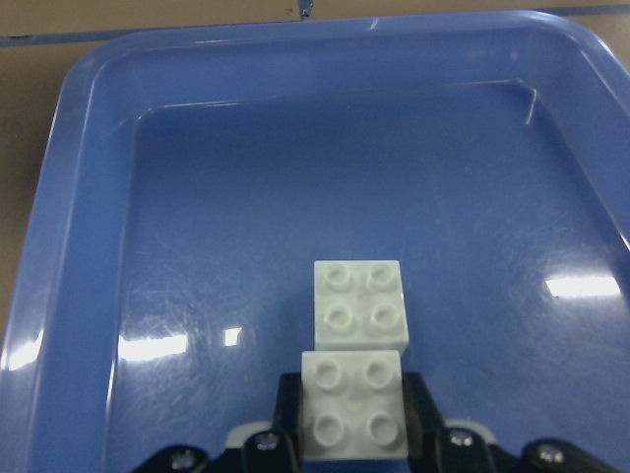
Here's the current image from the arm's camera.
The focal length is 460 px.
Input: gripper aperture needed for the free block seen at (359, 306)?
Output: Around 32 mm, I'd say.
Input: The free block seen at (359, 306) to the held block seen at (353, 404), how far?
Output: My estimate is 34 mm.
